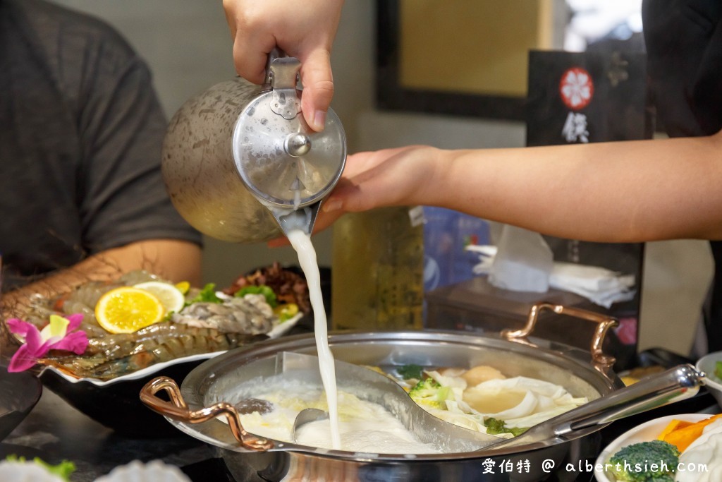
> Relative to the camera, is the white plate at (175, 360) nearer than the tissue box? Yes or no?
yes
> Please report how much more distance separates the camera from pixel (159, 249) than from the metal teapot at (251, 157).
26.5 in
> How far from the camera would you say pixel (718, 224) is?
42.4 in
> If I'm looking through this camera, how far away is pixel (593, 120)?
47.5 in
